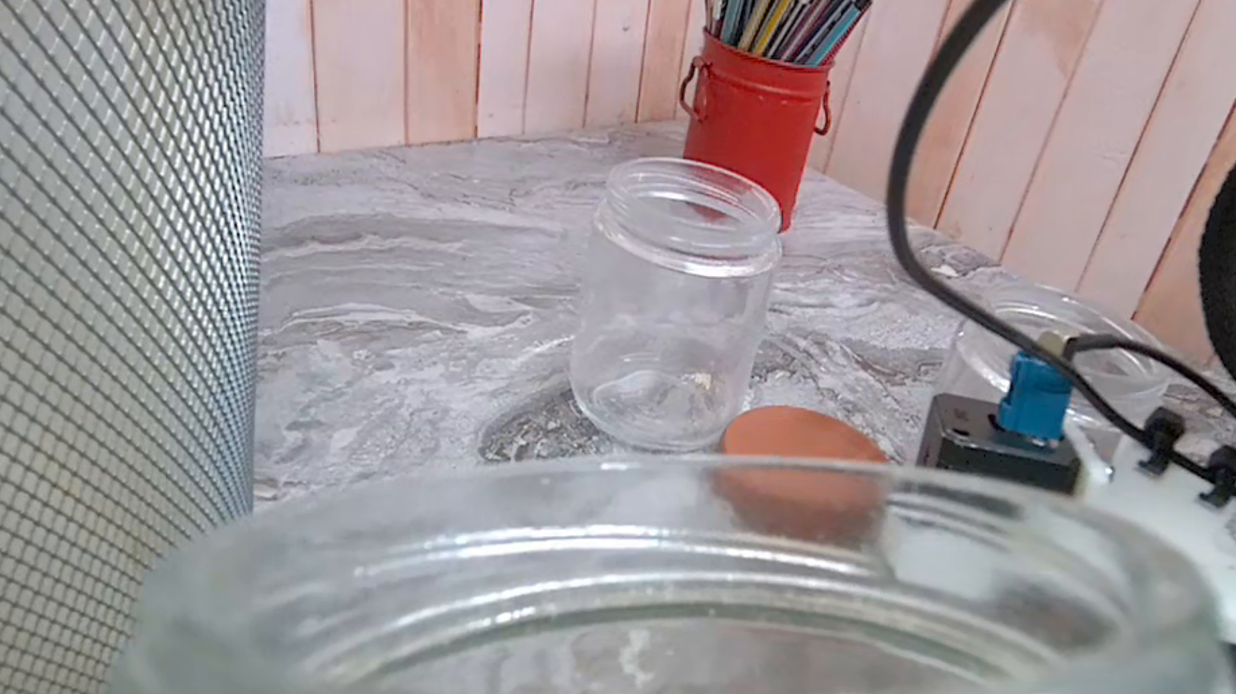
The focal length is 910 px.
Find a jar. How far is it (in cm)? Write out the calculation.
Pixel: (686, 223)
Opposite edges: (580, 285), (763, 326)
Apparent size = √((763 - 580)² + (326 - 285)²) = 188 px
Actual size ≈ 7.8 cm
Distance = focal length · actual size / apparent size = 910 · 7.8 / 188 = 37.8 cm
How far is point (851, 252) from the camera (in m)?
0.64
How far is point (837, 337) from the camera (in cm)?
52.9
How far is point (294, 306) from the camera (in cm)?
43.3
